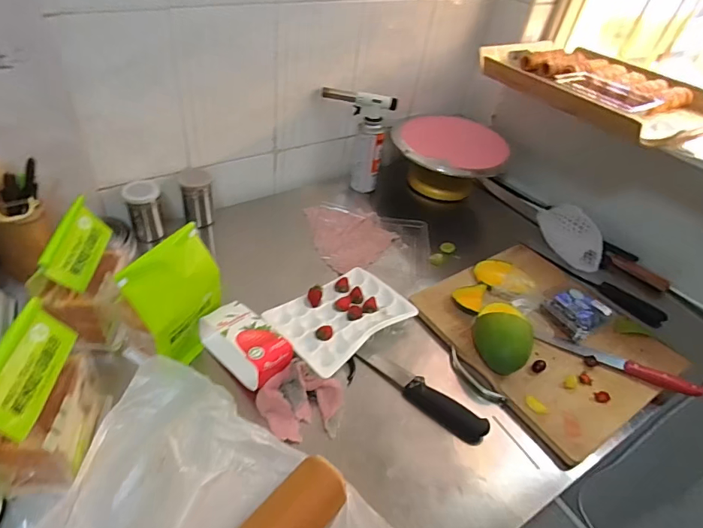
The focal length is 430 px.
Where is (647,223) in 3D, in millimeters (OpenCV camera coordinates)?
(694, -95, 1077)

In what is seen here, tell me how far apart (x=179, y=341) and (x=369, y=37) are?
29.01 inches

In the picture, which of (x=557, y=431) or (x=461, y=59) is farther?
(x=461, y=59)

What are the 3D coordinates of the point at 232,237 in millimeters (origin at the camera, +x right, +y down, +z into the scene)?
(-276, -61, 957)

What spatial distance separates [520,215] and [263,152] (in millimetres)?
627

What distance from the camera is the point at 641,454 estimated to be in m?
1.124

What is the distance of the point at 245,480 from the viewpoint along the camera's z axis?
528 mm

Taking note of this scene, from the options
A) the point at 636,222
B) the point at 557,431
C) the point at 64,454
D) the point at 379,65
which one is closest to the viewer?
the point at 64,454

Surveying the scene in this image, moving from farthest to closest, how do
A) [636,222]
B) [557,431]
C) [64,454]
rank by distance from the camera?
[636,222], [557,431], [64,454]

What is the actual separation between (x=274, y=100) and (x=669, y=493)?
1.301 metres

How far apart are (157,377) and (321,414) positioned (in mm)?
241

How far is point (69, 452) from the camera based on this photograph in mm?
473

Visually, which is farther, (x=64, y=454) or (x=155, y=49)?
(x=155, y=49)

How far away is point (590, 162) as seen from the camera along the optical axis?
116.7 centimetres

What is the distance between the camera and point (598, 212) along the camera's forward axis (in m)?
1.188

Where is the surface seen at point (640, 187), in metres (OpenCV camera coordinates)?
(0.676, -0.181, 1.076)

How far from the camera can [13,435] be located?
40.5cm

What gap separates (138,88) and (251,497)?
67.8 centimetres

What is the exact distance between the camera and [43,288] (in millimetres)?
575

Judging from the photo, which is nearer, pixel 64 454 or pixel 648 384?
pixel 64 454

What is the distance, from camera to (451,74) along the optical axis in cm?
114.1

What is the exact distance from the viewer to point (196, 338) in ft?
2.167

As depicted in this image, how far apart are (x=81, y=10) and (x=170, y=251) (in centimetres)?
40.6
